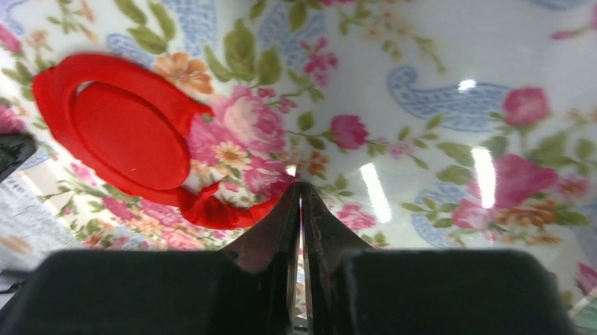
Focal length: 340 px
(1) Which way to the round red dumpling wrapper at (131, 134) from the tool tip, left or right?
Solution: Left
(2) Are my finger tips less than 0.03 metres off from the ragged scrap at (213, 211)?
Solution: No
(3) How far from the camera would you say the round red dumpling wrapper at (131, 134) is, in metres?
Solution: 0.16 metres
